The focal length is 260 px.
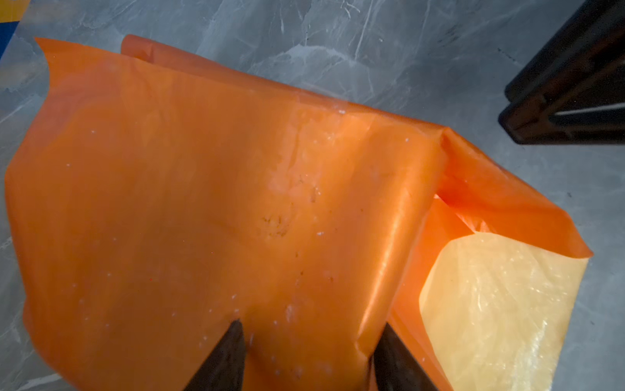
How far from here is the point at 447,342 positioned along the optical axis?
140 mm

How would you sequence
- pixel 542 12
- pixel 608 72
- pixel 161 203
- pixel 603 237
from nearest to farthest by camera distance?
pixel 608 72 → pixel 161 203 → pixel 603 237 → pixel 542 12

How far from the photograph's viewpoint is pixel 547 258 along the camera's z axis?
0.137 m

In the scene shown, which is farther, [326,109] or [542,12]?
[542,12]

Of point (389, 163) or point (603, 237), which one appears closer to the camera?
point (389, 163)

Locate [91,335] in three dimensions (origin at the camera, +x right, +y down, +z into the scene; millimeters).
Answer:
(-90, 53, 107)

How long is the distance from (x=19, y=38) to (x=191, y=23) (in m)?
0.224

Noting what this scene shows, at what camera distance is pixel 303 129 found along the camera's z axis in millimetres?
100

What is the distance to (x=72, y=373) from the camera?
0.351ft

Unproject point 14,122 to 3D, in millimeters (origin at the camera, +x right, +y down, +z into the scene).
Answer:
(-301, -69, 260)

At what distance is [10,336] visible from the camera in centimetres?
22.2

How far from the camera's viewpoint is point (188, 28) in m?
0.220

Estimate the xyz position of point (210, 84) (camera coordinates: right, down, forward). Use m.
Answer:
(-0.046, -0.046, 0.115)

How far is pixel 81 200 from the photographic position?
0.121 m

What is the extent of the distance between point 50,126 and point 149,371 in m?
0.124

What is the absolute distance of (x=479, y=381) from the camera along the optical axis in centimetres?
13.7

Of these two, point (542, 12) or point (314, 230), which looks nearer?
point (314, 230)

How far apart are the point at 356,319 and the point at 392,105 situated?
0.131m

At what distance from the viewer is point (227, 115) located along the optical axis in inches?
4.33

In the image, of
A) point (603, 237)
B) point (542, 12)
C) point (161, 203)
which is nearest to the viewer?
point (161, 203)

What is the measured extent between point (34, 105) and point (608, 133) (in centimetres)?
41.8

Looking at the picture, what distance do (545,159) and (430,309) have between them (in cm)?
10.1

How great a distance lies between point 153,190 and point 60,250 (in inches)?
2.02
